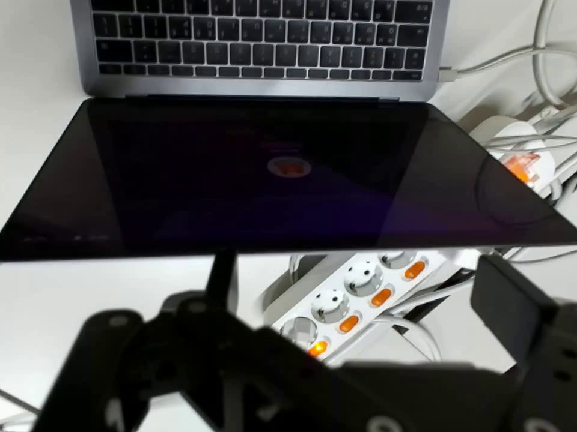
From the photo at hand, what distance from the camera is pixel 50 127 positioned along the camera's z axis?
36.4 cm

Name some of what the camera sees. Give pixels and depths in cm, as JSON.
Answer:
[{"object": "laptop", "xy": [249, 192], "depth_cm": 25.5}, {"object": "white power strip", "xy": [333, 305], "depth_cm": 44.6}]

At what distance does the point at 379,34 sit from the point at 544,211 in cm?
20.2

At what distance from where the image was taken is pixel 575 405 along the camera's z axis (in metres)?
0.077

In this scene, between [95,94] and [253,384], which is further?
[95,94]

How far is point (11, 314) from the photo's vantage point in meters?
0.424

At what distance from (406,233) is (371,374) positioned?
0.482ft

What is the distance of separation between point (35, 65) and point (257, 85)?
177 millimetres

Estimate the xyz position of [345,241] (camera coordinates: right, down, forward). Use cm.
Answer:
(2.9, 1.3, 22.3)

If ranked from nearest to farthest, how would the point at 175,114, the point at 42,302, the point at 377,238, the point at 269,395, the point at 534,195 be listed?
1. the point at 269,395
2. the point at 377,238
3. the point at 534,195
4. the point at 175,114
5. the point at 42,302

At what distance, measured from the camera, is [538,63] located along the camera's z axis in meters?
0.412

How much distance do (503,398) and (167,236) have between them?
166mm

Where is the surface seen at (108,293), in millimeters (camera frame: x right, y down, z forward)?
(-179, 77, 433)

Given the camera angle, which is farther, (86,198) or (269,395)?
(86,198)

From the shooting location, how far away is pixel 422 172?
0.292 metres

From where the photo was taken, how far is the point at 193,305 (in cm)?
11.4

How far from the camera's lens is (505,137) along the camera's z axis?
386 mm

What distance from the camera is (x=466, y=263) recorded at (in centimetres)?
42.2
